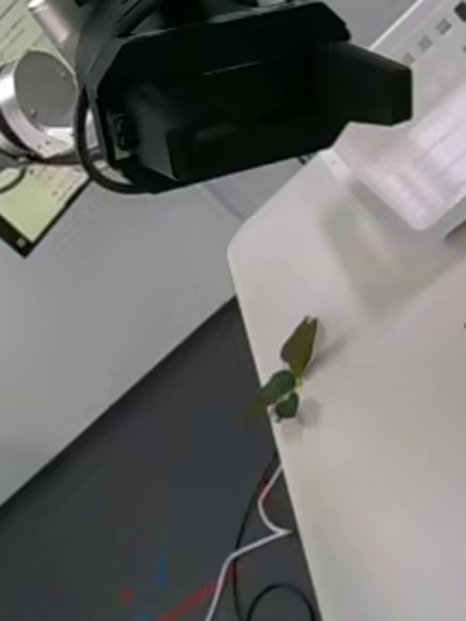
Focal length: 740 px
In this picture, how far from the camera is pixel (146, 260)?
About 2704 mm
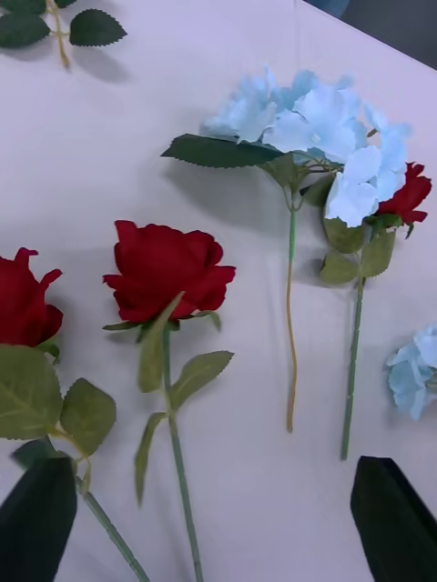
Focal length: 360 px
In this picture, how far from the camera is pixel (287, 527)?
About 316 mm
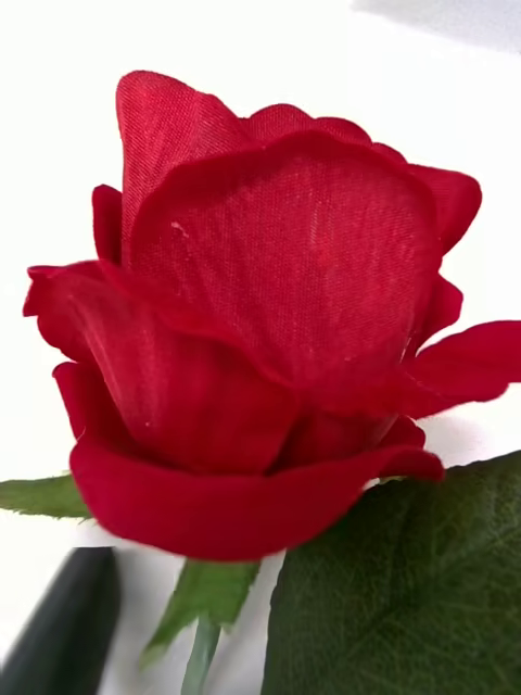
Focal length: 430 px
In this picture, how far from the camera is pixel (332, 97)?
About 136 mm
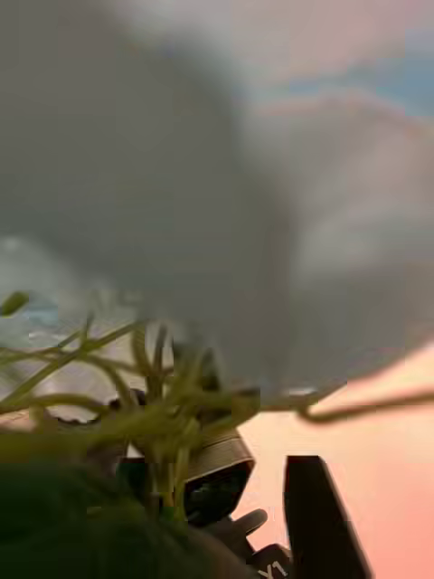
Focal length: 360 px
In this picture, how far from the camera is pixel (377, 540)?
About 313 mm
